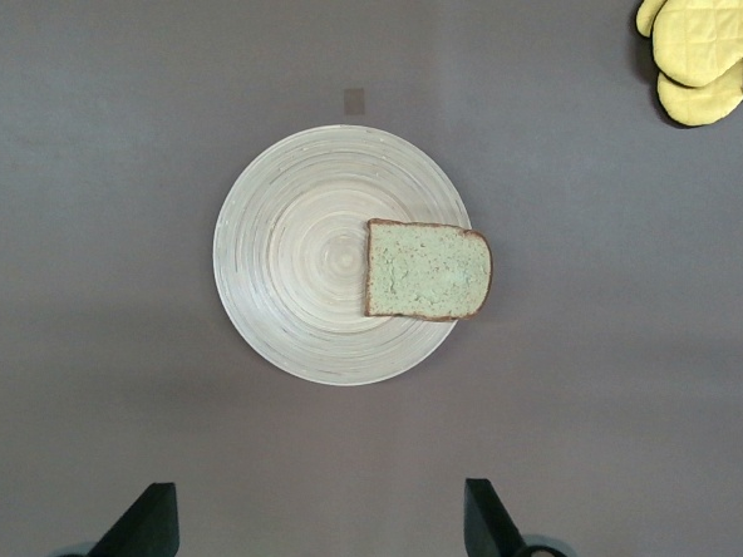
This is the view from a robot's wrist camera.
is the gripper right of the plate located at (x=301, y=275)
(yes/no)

yes

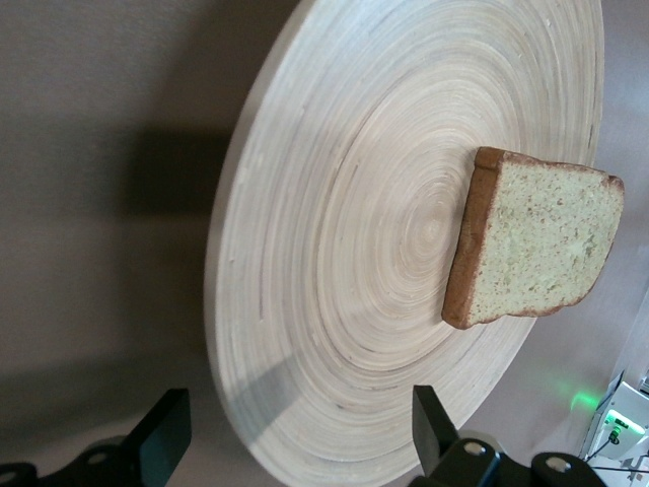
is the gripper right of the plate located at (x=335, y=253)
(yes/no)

no

